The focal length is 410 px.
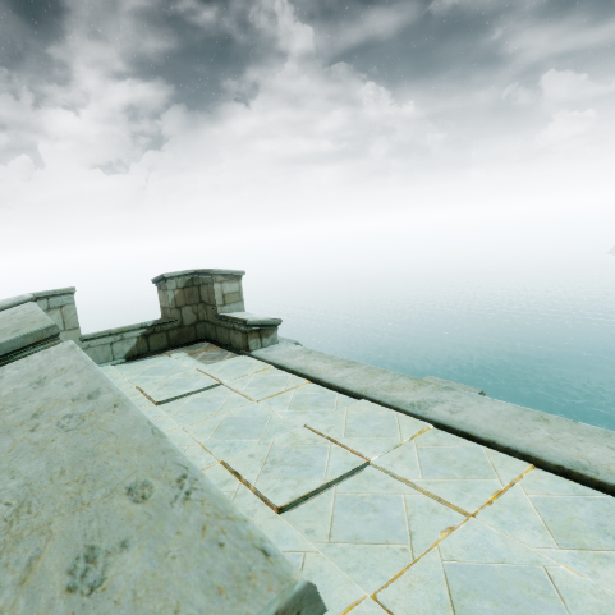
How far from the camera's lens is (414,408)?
13.6 ft

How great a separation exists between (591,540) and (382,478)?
1.24 metres

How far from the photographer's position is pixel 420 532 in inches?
103

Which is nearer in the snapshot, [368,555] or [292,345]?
[368,555]

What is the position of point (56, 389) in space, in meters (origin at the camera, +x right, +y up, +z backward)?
(-1.02, -0.34, -1.55)

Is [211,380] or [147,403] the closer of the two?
[147,403]

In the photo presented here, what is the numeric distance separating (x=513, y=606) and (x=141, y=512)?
6.99ft

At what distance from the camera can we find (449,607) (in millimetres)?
2094

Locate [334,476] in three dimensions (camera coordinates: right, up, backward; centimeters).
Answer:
(18, -130, -317)

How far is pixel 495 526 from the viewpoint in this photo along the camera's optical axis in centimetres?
265

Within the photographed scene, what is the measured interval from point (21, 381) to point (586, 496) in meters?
3.44

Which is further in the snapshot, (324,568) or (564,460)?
(564,460)

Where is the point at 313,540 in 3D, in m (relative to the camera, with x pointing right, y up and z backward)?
(0.02, -1.47, -2.58)

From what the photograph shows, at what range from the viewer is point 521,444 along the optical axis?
3.42 metres

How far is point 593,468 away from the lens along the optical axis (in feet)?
10.1

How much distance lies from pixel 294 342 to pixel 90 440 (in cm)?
593

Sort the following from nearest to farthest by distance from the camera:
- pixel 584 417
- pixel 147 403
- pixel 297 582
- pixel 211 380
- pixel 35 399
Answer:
pixel 297 582, pixel 35 399, pixel 147 403, pixel 211 380, pixel 584 417

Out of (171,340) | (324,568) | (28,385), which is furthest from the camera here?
(171,340)

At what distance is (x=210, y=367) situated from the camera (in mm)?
6019

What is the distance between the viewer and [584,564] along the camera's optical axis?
2352 millimetres

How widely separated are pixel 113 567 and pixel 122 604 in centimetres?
9

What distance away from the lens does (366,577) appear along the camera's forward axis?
2.30 m

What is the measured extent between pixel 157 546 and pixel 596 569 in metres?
2.58
